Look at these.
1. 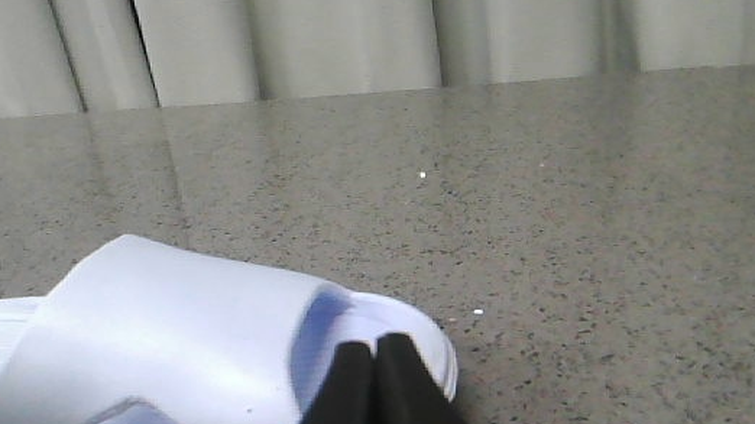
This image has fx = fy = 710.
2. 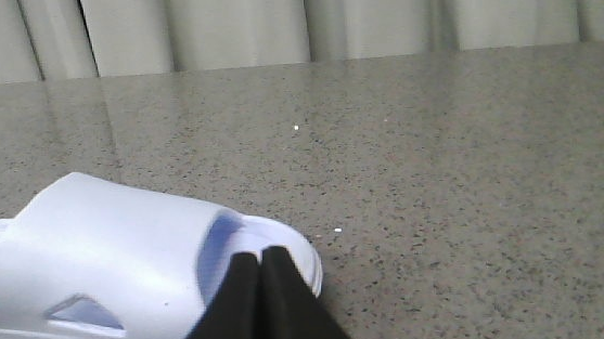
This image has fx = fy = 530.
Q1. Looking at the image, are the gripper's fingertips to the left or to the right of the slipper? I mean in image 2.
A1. right

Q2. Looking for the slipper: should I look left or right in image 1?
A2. left

